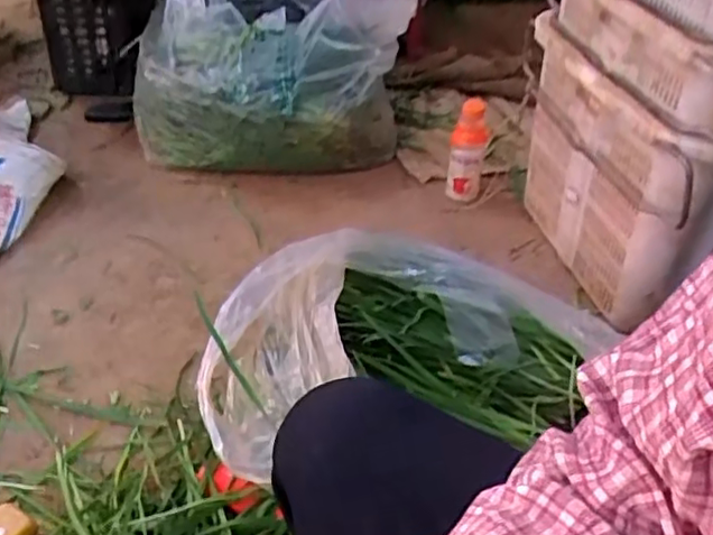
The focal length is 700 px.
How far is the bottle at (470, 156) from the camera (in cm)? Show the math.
Edges: (478, 97), (458, 202)
Actual size ≈ 20.7 cm
Size in the image = √((478 - 458)² + (202 - 97)²) = 107 px
Depth = focal length · actual size / size in the image = 700 · 20.7 / 107 = 135.4 cm
